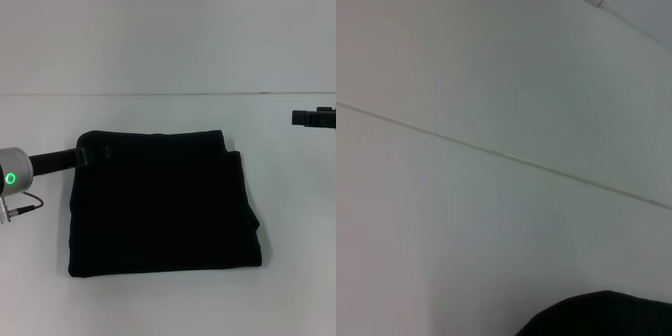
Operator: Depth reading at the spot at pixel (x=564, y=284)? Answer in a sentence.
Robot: The camera depth at the spot at pixel (x=564, y=284) is 10.1 inches.
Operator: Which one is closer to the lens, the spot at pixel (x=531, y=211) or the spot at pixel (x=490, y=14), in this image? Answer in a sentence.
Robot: Between the spot at pixel (x=531, y=211) and the spot at pixel (x=490, y=14), the lens is nearest to the spot at pixel (x=531, y=211).
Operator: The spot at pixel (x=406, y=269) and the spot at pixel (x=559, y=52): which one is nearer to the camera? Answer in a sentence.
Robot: Between the spot at pixel (x=406, y=269) and the spot at pixel (x=559, y=52), the one closer to the camera is the spot at pixel (x=406, y=269).
